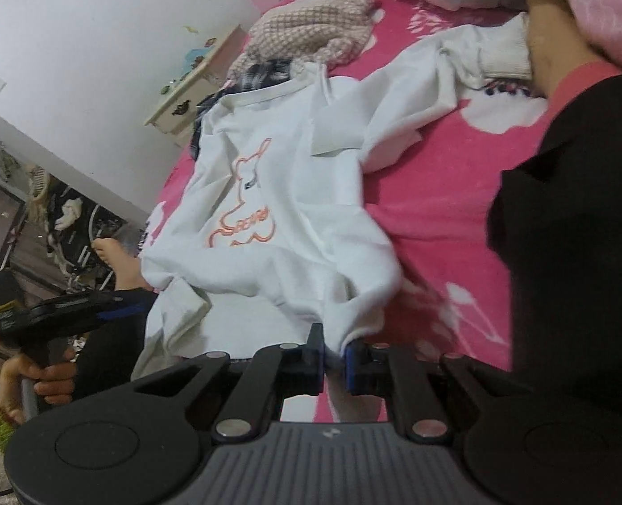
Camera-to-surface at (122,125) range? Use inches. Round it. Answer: The distance between the lens and the surface at (122,125) is 60 inches.
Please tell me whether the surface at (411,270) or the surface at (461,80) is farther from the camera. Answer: Out of the surface at (411,270) and the surface at (461,80), the one further from the camera is the surface at (461,80).
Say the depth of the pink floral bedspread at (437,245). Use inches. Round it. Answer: The distance from the camera to the pink floral bedspread at (437,245) comes out to 9 inches.
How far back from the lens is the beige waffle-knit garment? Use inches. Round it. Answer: The beige waffle-knit garment is at a depth of 19 inches.
